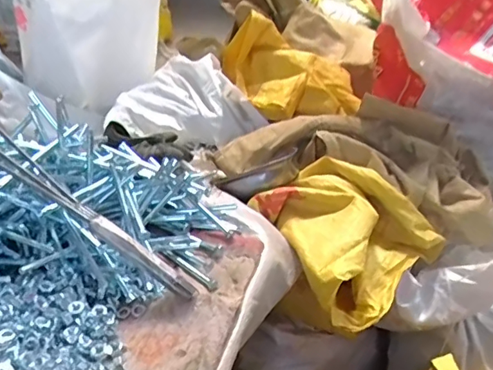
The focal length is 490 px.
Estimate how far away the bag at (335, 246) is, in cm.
62.7
